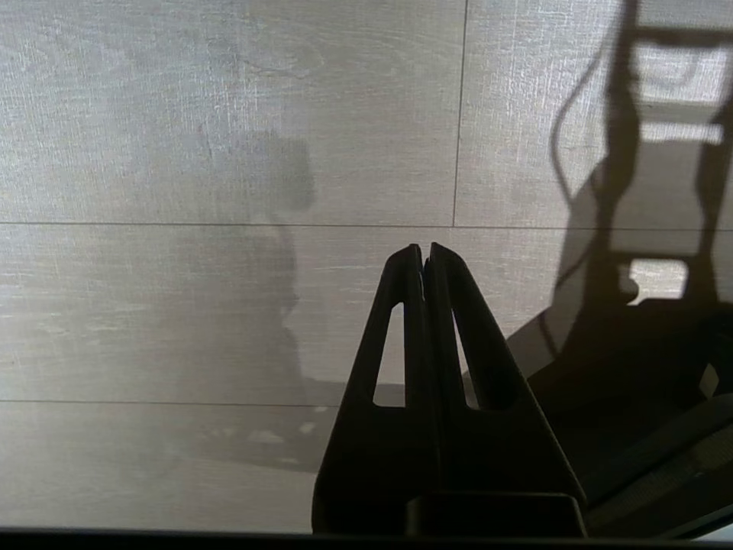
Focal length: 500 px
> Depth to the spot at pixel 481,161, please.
About 43.0 cm.
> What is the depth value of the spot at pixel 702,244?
About 44.7 cm.
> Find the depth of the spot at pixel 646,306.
About 47.0 cm.
